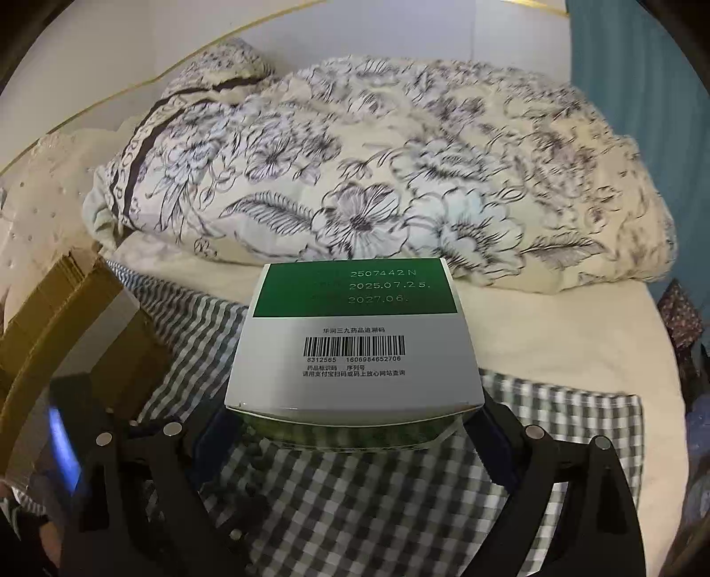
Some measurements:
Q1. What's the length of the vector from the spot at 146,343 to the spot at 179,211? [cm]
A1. Best guess: 21.3 centimeters.

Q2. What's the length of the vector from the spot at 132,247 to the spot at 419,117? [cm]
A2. Best guess: 69.6 centimeters.

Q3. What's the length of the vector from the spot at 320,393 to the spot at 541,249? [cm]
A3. Best guess: 27.9 centimeters.

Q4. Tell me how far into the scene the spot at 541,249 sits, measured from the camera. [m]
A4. I'd estimate 0.244 meters.

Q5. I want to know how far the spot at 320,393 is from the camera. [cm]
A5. I'd say 8.5 centimeters.

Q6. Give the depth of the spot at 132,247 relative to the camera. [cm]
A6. 51.5 centimeters from the camera.

